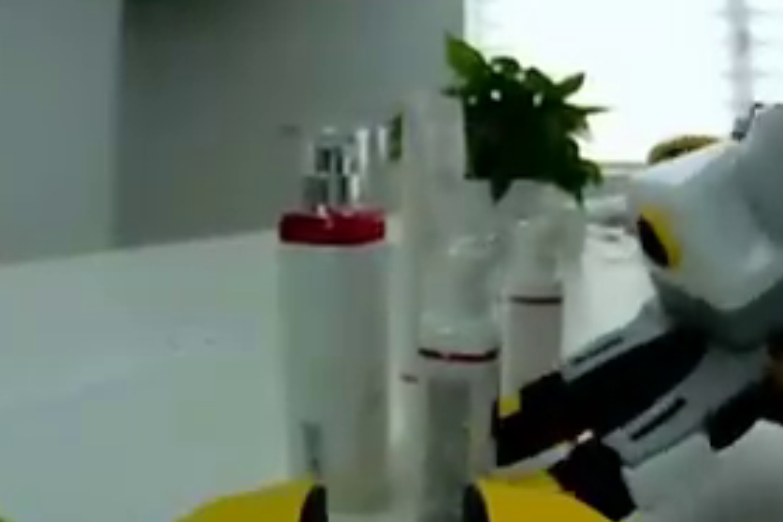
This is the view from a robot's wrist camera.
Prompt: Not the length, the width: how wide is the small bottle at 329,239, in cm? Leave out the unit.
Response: 4.3

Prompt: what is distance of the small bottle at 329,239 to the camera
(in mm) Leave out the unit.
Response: 233

